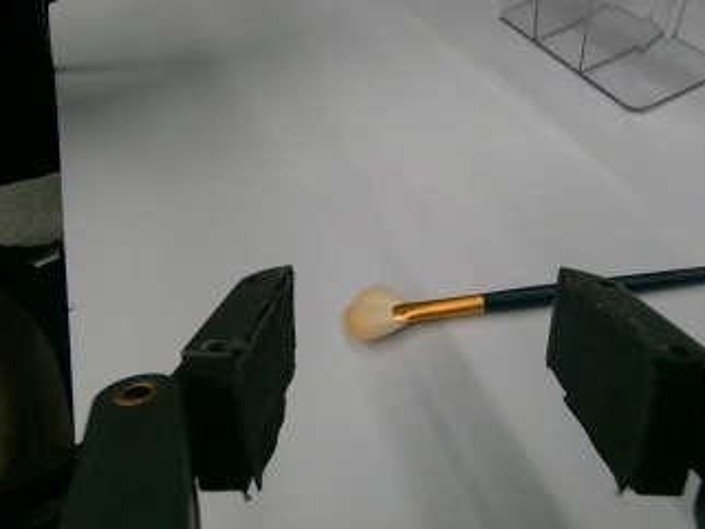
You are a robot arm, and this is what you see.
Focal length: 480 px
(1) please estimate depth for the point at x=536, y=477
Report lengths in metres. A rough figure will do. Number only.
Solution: 0.15
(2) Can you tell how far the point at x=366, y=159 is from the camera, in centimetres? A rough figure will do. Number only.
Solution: 26
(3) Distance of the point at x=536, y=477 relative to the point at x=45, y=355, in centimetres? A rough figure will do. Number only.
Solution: 36
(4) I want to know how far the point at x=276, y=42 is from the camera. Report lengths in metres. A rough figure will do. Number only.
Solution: 0.36
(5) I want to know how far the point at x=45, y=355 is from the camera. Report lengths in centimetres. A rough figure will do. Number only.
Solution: 36
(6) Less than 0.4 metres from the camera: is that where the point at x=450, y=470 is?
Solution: Yes.
